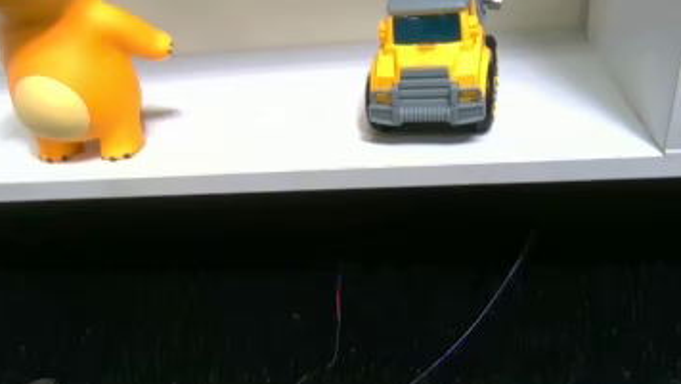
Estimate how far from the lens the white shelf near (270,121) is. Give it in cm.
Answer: 36.0
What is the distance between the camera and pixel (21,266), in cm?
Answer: 43.5
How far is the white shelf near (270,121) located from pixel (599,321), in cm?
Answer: 21.2
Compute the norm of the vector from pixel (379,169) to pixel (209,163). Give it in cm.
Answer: 8.9
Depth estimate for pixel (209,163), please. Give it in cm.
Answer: 32.2
